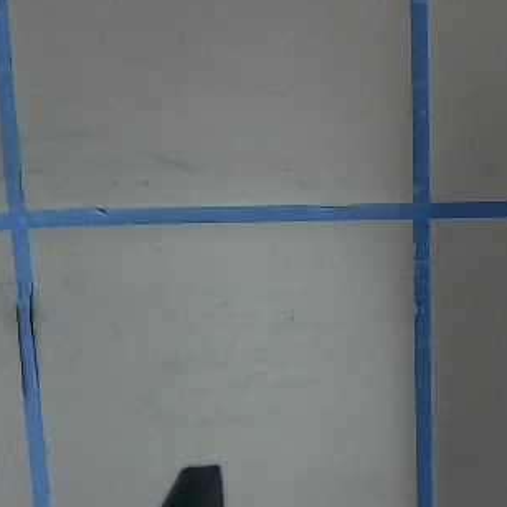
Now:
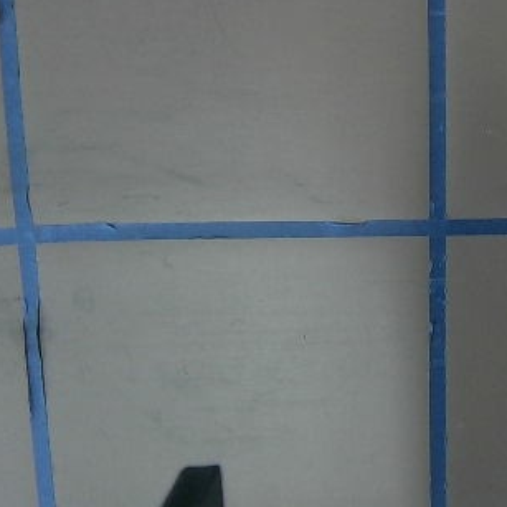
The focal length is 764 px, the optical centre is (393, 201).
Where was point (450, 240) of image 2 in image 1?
[433, 223]
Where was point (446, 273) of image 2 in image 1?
[430, 255]
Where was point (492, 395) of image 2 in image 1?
[477, 375]
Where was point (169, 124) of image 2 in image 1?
[158, 111]
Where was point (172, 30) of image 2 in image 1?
[161, 19]
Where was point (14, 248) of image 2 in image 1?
[6, 233]
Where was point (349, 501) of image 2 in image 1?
[337, 480]
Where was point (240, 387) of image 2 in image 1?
[229, 368]
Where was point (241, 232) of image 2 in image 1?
[230, 216]
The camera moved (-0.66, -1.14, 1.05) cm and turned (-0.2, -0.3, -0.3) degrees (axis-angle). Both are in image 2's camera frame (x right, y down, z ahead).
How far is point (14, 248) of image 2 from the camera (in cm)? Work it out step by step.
Same point in image 1: (6, 233)
Lens distortion: small
With the camera's turn undone = (6, 233) rotated by (0.2, 0.3, 0.3) degrees = (11, 228)
Shift in y = 228 − 248 = -20 px
Pixels from centre = 228 − 201 = 27 px
Depth = (focal length × move down − pixels from centre × move ahead) ÷ shift = (764 × (-1.14) − 27 × 1.05) ÷ (-20) = (-870.96 − 28.35) ÷ (-20) = -899.31 ÷ (-20) = 45.0 cm
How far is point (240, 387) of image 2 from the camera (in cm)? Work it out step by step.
Same point in image 1: (229, 368)
Lens distortion: small
With the camera's turn undone = (229, 368) rotated by (0.2, 0.3, 0.3) degrees = (232, 364)
Shift in y = 364 − 387 = -23 px
Pixels from centre = 364 − 201 = 163 px
Depth = (focal length × move down − pixels from centre × move ahead) ÷ shift = (764 × (-1.14) − 163 × 1.05) ÷ (-23) = (-870.96 − 171.15) ÷ (-23) = -1042.11 ÷ (-23) = 45.3 cm
